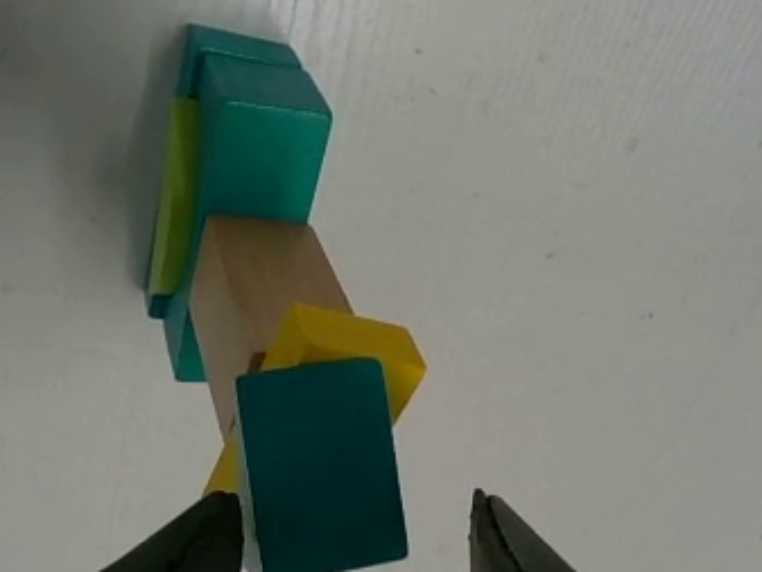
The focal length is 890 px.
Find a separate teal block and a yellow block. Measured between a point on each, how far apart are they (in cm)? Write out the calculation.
Separate teal block: at (317, 453), depth ≈ 14.7 cm
Yellow block: at (313, 335), depth ≈ 15.1 cm
Offset across the image ≈ 2.0 cm
Depth offset = 15.1 - 14.7 = 0.4 cm
Total distance = √(offset across the image² + depth offset²) = √(2.0² + 0.4²) = 2.0 cm
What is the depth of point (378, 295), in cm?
27.0
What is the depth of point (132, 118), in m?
0.212
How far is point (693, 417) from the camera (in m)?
0.358
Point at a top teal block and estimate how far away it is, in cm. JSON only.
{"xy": [202, 41], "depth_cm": 19.7}
